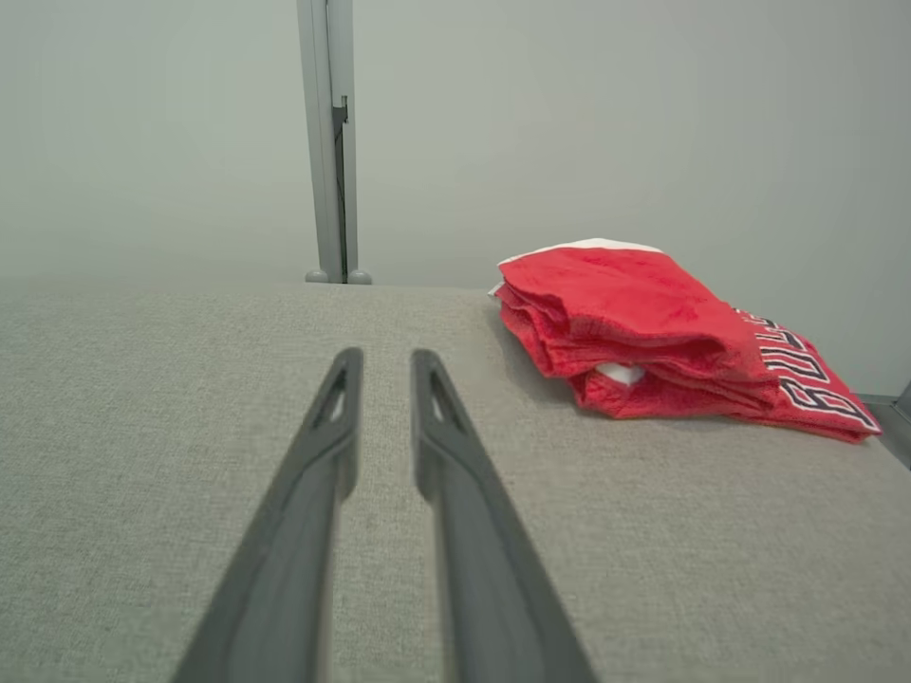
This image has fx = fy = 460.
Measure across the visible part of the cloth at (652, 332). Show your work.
True size ≈ 24.3 cm
Edges: (501, 317), (816, 350)
Size in pixels = √((816 - 501)² + (350 - 317)²) = 317 px
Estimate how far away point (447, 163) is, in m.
0.669
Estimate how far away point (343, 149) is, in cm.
67.4
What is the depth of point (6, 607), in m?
0.194
